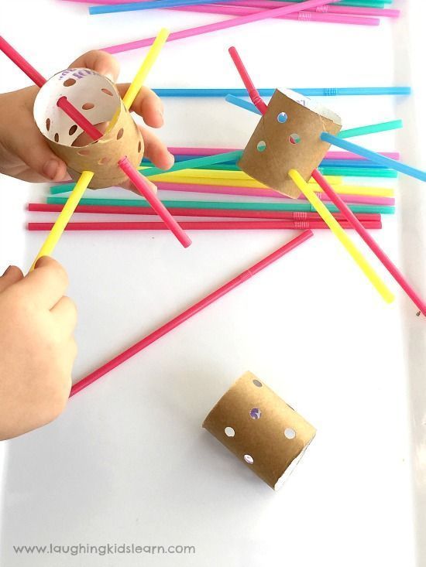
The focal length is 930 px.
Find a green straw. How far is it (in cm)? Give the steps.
Position in the image: (226, 206)
Endpoints: (46, 200), (393, 210)
Size in pixels = sqrt((393 - 46)^2 + (210 - 200)^2) = 347 px
Real size: about 20.7 cm
Depth = focal length * real size / size in pixels = 930 * 20.7 / 347 = 55.5 cm
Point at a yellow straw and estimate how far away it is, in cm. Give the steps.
Position in the image: (219, 181)
Endpoints: (142, 172), (340, 182)
Size in pixels = sqrt((340 - 142)^2 + (182 - 172)^2) = 198 px
Real size: about 11.9 cm
Depth = focal length * real size / size in pixels = 930 * 11.9 / 198 = 55.9 cm
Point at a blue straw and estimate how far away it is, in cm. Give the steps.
Position in the image: (298, 90)
Endpoints: (154, 90), (410, 90)
Size in pixels = 410 - 154 = 256 px
Real size: about 15.7 cm
Depth = focal length * real size / size in pixels = 930 * 15.7 / 256 = 57.0 cm
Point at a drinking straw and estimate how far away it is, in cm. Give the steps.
Position in the image: (204, 227)
Endpoints: (27, 227), (380, 223)
Size in pixels = sqrt((380 - 27)^2 + (227 - 223)^2) = 353 px
Real size: about 20.9 cm
Depth = focal length * real size / size in pixels = 930 * 20.9 / 353 = 55.1 cm
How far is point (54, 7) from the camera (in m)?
0.59
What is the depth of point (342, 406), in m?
0.52
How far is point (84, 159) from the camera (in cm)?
43.1
